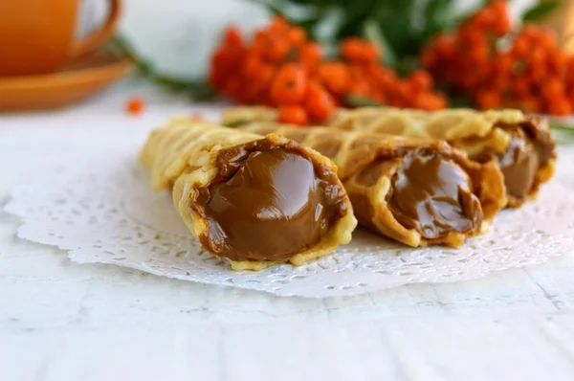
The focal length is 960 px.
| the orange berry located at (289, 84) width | 1 cm |
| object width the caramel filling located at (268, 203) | 3 cm |
